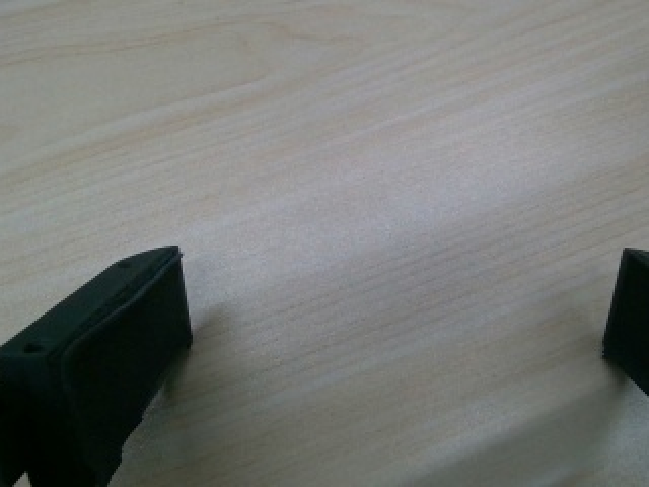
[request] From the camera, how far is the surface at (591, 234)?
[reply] I'd say 10.6 centimeters.
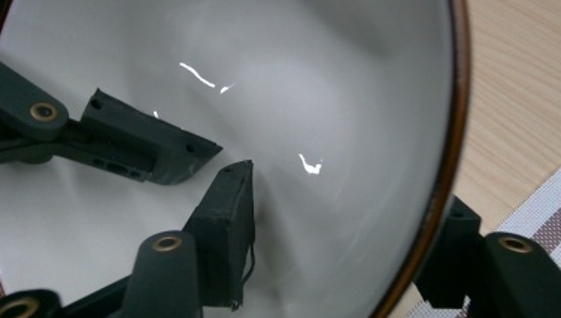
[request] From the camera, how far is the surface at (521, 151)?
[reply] I'd say 19.8 centimeters.
